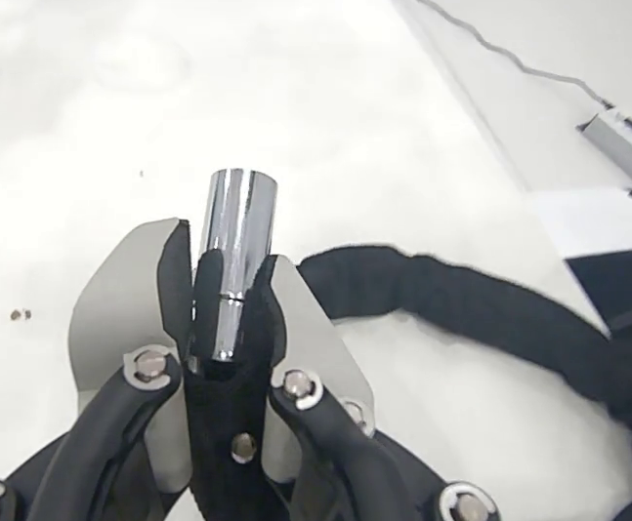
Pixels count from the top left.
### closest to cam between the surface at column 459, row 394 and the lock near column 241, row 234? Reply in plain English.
Comparing the surface at column 459, row 394 with the lock near column 241, row 234, the nearer to the camera is the lock near column 241, row 234.

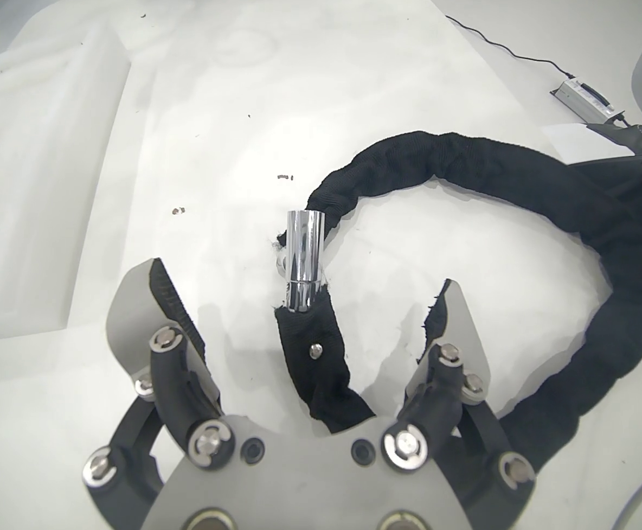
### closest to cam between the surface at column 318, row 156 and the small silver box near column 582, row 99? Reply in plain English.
Comparing the surface at column 318, row 156 with the small silver box near column 582, row 99, the nearer to the camera is the surface at column 318, row 156.

